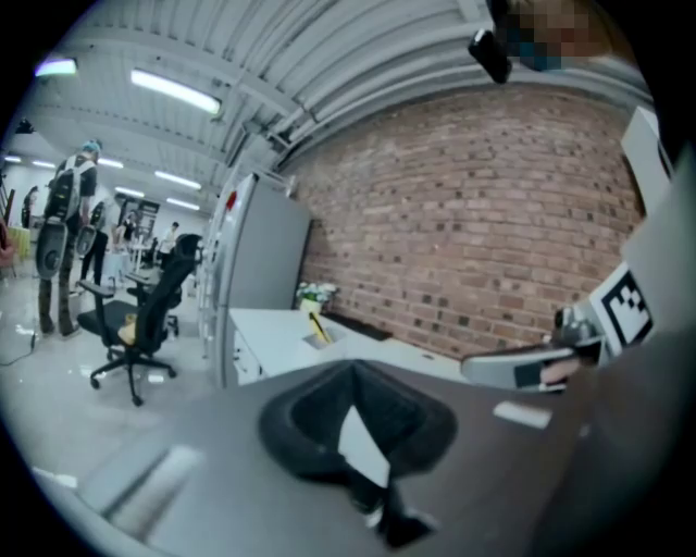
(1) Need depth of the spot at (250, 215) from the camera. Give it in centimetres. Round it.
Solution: The spot at (250, 215) sits about 89 centimetres away.
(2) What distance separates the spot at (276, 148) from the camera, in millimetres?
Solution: The camera is 1779 millimetres from the spot at (276, 148).
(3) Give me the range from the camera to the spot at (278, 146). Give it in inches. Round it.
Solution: It's roughly 68 inches from the lens.
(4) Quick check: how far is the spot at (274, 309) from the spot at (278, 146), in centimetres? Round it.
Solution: roughly 213 centimetres
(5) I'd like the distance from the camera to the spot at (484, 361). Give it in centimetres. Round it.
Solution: Close to 11 centimetres.
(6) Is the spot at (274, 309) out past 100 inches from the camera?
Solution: no
